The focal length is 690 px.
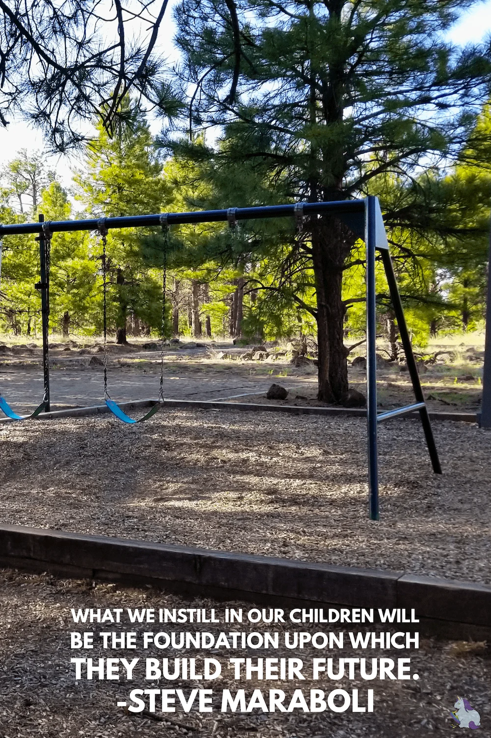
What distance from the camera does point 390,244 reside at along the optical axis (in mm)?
8586

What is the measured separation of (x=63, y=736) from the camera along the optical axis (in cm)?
180

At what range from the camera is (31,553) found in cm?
309

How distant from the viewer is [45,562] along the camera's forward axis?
3057 millimetres

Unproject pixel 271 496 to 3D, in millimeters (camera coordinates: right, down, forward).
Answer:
(153, 756, 4063)

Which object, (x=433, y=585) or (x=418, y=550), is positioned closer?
(x=433, y=585)

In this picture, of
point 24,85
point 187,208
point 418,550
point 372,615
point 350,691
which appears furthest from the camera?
point 187,208

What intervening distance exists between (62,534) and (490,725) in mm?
1945

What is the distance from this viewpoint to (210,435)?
5820mm

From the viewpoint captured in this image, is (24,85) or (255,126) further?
(255,126)

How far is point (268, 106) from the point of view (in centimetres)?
761

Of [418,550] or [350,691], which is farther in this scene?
[418,550]

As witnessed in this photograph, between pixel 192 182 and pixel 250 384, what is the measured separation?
395cm

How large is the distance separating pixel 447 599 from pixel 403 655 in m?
0.26

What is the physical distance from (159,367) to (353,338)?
15394 mm

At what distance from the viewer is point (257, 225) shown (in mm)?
7086

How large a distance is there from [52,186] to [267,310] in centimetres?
1889

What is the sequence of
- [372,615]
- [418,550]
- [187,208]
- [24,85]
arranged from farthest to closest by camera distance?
[187,208] > [24,85] > [418,550] > [372,615]

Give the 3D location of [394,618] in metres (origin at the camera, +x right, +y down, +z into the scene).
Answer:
(0.53, 0.88, 2.42)

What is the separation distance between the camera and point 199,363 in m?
16.1

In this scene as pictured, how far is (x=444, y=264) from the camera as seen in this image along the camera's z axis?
8.20m

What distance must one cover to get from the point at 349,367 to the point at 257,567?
1325cm

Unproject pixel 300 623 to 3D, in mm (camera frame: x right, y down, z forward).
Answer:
(198, 916, 2475)
